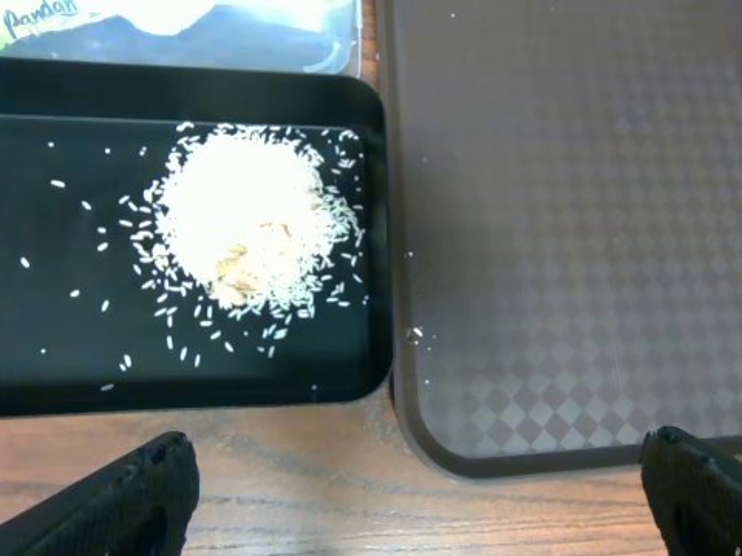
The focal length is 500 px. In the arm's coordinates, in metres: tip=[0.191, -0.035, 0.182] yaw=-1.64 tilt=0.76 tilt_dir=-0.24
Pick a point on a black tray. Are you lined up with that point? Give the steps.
Black tray: pixel (10, 340)
Where the gripper would land if lowered vertically: (354, 439)
Gap right in the image ≈ -0.184 m
Gap up in the image ≈ 0.047 m
Image right, in the arm's axes = (cos(yaw), sin(yaw)) = (cos(-1.64), sin(-1.64)) = (-0.069, -0.998)
Image up, in the arm's axes = (-sin(yaw), cos(yaw)) = (0.998, -0.069)
Move = gap right × image right + gap up × image up = -0.184 × (-0.069, -0.998) + 0.047 × (0.998, -0.069) = (0.060, 0.180) m
Target = tip + move = (0.191, -0.035) + (0.060, 0.180) = (0.251, 0.145) m
Length of the move = √(0.060² + 0.180²) = 0.190 m
Lined up (within 0.02 m)? 0.190 ≥ 0.02, so no
